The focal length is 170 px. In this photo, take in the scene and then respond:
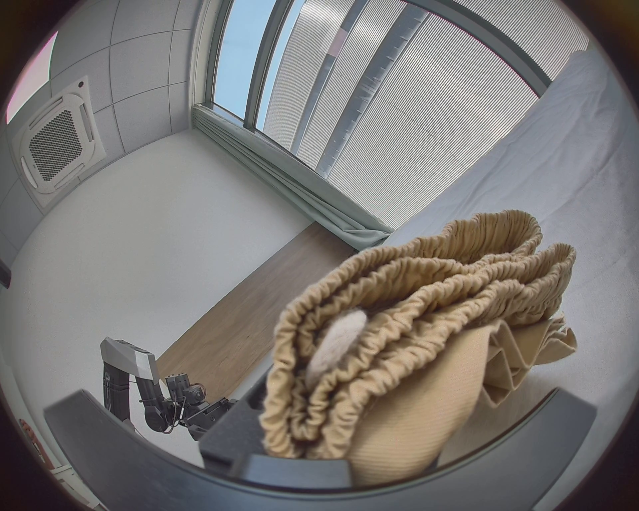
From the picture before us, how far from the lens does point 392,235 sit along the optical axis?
1042mm

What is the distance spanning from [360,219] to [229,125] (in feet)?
4.92

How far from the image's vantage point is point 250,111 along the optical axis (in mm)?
1244

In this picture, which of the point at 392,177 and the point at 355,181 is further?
the point at 355,181

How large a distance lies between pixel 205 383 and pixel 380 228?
4.498 feet

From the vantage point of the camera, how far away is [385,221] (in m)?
1.15

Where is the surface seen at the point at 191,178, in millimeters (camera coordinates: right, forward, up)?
(-1131, 1234, 687)

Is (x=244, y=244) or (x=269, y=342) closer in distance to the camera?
(x=269, y=342)

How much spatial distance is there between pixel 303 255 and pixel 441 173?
1008 mm

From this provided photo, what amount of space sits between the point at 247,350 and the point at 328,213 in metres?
1.01

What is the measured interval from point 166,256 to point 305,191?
1.06m

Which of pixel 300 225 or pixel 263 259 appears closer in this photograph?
pixel 263 259

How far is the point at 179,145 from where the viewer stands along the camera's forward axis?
1.38 metres

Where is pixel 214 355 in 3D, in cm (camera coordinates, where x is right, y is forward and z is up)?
(-53.4, 72.6, -50.9)

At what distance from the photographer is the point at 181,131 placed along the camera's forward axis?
1.50 m

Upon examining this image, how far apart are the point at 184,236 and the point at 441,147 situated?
5.458 feet

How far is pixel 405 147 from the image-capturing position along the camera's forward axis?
82.3cm

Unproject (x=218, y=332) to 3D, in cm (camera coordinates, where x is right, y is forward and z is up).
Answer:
(-53.0, 79.2, -40.6)

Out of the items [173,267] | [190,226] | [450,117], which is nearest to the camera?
[450,117]

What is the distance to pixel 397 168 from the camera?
3.012ft

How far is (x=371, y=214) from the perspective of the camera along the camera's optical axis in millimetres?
1174

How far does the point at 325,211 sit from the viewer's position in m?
1.24

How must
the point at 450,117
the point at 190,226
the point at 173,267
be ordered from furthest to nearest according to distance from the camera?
the point at 190,226
the point at 173,267
the point at 450,117
